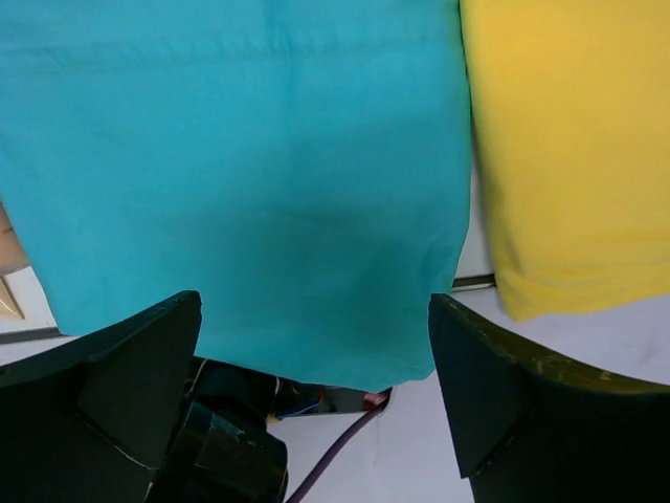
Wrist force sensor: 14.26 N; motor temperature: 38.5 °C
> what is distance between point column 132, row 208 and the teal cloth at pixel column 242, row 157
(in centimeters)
I get 8.3 centimeters.
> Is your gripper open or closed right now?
The gripper is open, with its two fingers spread apart.
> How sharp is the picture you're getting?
Slightly soft and blurry
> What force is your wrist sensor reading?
14.26 N
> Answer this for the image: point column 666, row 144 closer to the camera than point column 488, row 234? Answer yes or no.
Yes.
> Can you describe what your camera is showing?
Two dark gripper fingers are spread apart in front of a teal cloth and a yellow cloth on a white surface, with a purple cable and some dark objects near the bottom.
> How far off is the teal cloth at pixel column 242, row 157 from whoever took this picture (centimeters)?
I'd say 23.5 centimeters.
